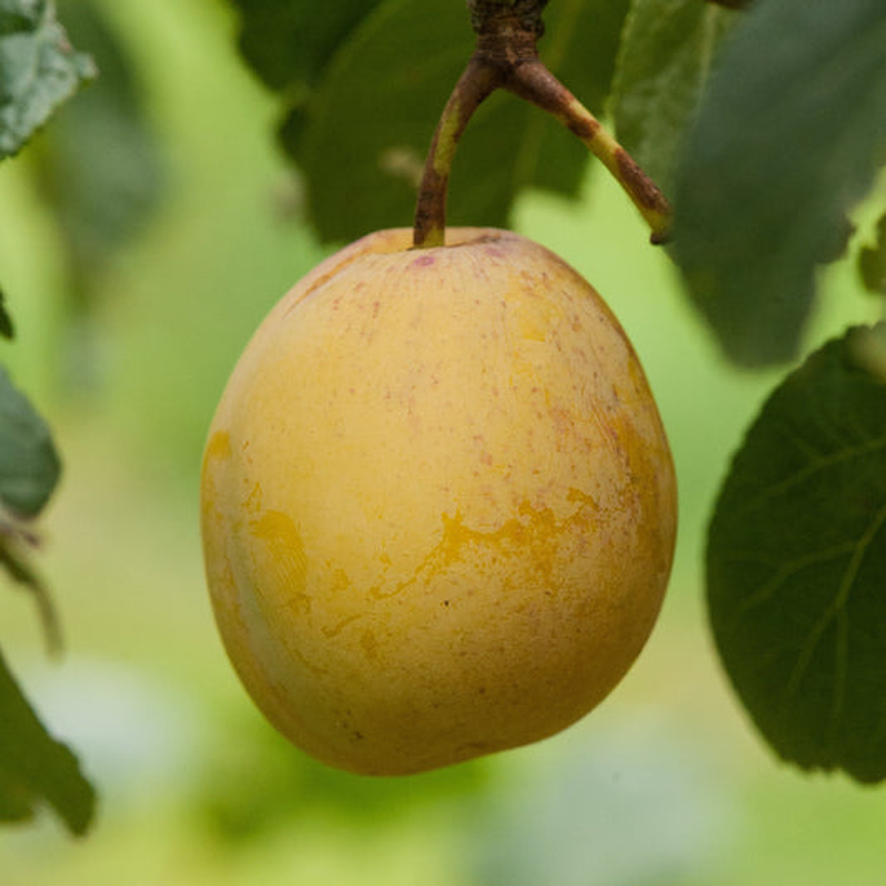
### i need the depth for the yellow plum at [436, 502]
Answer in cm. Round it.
About 19cm from the camera.

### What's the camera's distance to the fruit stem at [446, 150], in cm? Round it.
I'd say 20cm.

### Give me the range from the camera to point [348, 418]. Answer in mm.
About 189mm from the camera.

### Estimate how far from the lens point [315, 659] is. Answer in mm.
About 192mm.

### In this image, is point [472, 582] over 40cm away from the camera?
no

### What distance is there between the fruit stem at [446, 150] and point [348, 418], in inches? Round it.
I get 1in.

